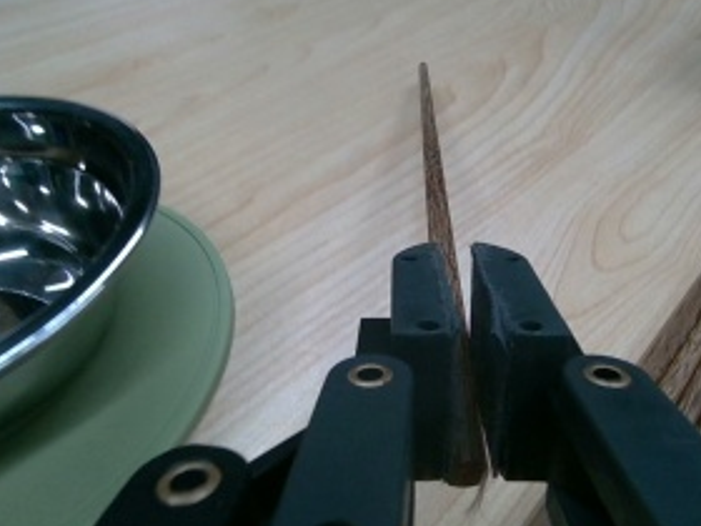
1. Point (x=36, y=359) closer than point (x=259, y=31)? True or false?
true
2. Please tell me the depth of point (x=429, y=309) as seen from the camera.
8.4 cm
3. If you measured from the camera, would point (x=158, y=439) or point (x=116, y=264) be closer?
point (x=116, y=264)
